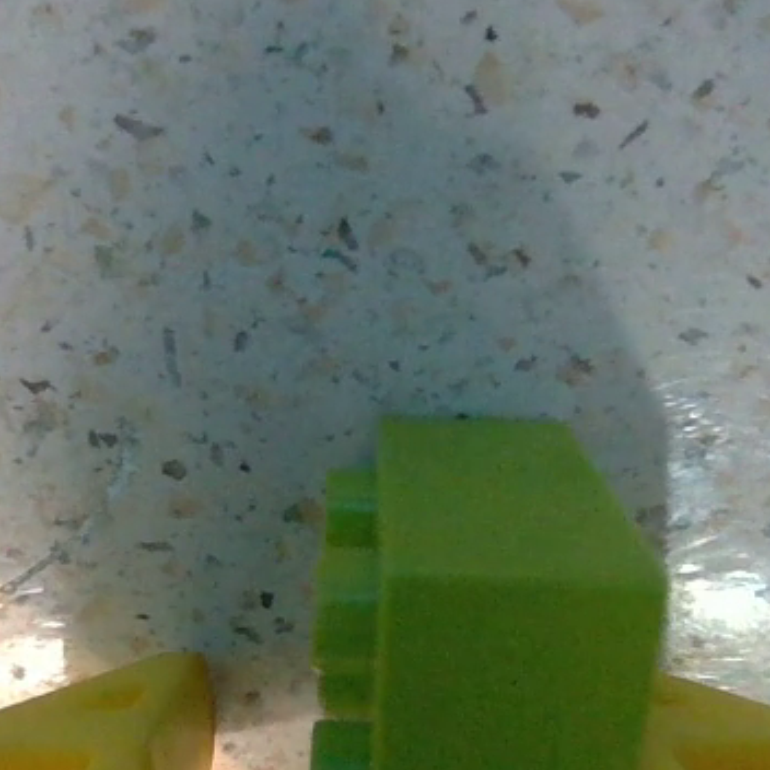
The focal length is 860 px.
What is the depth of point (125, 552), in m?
0.090
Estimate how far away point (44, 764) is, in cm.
7.1
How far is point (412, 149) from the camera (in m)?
0.078
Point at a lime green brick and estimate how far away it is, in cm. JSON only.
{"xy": [484, 639], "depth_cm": 5.7}
